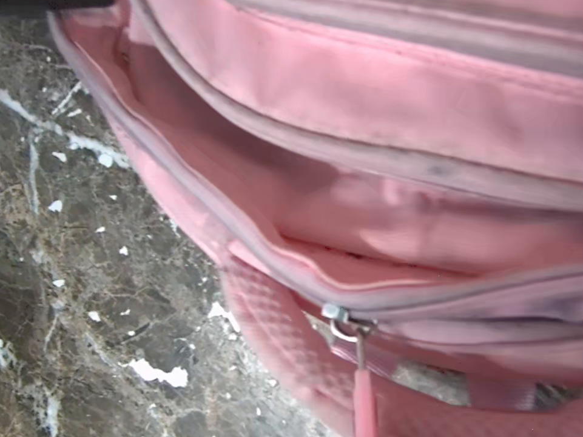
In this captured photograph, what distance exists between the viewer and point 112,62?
0.158m

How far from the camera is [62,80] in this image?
0.230m

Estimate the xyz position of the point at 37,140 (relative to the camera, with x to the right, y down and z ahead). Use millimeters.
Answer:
(-123, -35, 234)

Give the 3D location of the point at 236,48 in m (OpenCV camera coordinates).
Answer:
(-0.014, -0.044, 0.123)

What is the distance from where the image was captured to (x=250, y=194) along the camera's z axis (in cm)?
12.1

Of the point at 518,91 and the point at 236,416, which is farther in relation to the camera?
the point at 236,416

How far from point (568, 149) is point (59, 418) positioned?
24.6cm

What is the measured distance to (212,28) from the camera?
5.03 inches

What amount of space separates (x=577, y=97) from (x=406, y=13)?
0.139 ft

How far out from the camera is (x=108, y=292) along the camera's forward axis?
21.2 centimetres

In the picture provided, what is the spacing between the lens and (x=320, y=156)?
0.112m

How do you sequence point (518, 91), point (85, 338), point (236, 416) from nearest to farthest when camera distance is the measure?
point (518, 91) < point (236, 416) < point (85, 338)

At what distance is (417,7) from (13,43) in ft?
0.748

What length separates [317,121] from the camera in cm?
11.0

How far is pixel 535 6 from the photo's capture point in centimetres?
8.4

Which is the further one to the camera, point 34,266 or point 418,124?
point 34,266
